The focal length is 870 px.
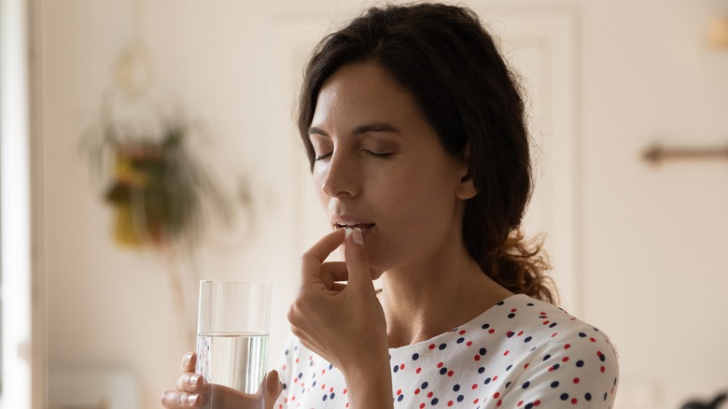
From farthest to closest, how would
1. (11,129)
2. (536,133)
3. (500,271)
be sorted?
(536,133) > (11,129) > (500,271)

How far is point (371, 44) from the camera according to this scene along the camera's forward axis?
1.21 metres

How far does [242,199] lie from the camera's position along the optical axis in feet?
12.4

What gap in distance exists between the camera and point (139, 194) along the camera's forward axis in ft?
12.2

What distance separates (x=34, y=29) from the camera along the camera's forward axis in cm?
289

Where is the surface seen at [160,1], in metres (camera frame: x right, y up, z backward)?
(-0.90, 0.89, -3.85)

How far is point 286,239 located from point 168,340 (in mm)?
693

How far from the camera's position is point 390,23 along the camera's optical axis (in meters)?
1.24

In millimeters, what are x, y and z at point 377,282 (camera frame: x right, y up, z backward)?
(30, -173, -1938)

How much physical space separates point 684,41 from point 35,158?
2.51 m

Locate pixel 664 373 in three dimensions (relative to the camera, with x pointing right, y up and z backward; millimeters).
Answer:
(1194, -670, -3480)

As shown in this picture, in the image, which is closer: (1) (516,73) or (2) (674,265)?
(1) (516,73)

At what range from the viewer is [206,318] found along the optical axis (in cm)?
105

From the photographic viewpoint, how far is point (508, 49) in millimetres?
3465

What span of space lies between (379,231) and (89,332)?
119 inches

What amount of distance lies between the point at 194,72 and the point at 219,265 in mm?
852

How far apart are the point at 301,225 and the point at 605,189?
1.28 m

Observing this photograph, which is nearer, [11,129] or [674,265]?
[11,129]

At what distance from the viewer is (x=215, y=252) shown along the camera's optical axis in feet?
12.6

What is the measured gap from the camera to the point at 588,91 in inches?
140

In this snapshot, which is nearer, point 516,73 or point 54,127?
point 516,73

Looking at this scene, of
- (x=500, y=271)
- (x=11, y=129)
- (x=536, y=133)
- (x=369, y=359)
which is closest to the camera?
(x=369, y=359)

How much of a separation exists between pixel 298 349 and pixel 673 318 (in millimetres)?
2468
